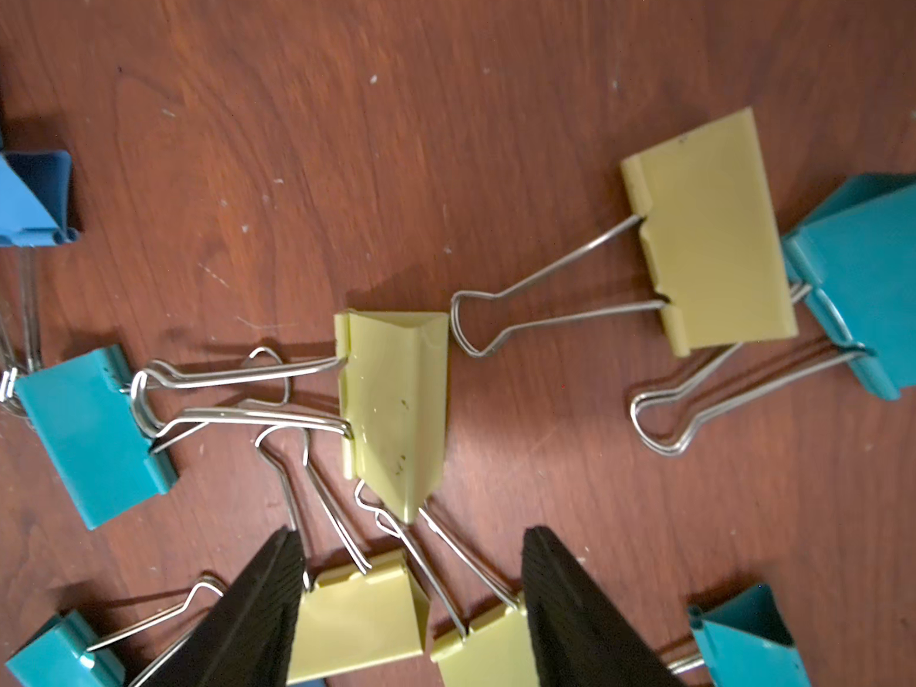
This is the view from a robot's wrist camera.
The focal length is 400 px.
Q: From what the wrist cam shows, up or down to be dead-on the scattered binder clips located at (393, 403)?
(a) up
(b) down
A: (a) up
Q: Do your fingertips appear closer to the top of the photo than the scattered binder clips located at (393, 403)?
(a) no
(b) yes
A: (a) no
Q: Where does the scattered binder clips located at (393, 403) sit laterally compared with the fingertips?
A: 0.7 cm to the left.
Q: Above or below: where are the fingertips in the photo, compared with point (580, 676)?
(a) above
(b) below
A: (a) above
